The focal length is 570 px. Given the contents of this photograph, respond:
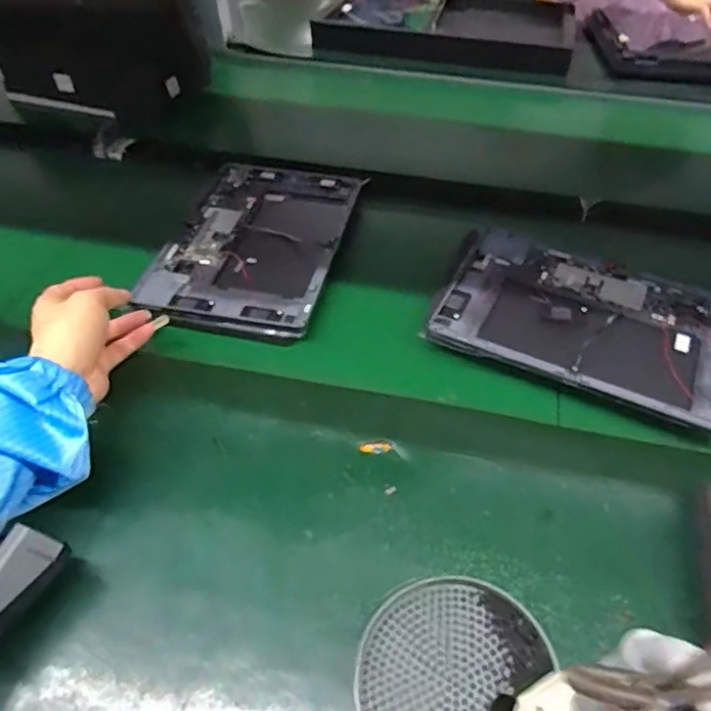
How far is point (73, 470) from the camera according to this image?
0.373 metres

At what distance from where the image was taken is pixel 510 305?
516 millimetres

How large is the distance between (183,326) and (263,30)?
0.987m

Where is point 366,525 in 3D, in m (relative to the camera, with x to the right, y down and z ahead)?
(0.008, 0.118, 0.394)

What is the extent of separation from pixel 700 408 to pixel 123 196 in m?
0.759

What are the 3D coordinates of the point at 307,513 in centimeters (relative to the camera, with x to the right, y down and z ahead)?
(-3.3, 11.0, 40.0)

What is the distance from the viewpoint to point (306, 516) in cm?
39.8

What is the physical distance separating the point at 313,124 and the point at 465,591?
76.6cm

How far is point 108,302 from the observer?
17.46 inches

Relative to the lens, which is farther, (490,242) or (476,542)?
(490,242)

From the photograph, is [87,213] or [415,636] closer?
[415,636]

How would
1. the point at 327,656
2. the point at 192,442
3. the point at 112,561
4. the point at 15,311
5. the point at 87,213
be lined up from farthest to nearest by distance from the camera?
the point at 87,213, the point at 15,311, the point at 192,442, the point at 112,561, the point at 327,656

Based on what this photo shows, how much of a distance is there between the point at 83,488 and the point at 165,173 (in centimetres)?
51.7

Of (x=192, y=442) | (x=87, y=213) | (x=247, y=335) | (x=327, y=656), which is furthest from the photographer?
(x=87, y=213)

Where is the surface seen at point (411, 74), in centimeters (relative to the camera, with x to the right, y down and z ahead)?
(9.1, -44.7, 91.7)

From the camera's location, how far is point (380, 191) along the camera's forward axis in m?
0.669

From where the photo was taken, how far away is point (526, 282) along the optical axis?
53.5cm

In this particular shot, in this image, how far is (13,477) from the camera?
1.179ft

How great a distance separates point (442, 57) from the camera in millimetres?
928

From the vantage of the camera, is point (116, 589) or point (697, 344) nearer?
point (116, 589)

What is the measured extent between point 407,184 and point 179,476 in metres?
0.440

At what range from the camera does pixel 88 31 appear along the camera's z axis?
829 mm

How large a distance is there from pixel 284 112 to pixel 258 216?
35.4 centimetres
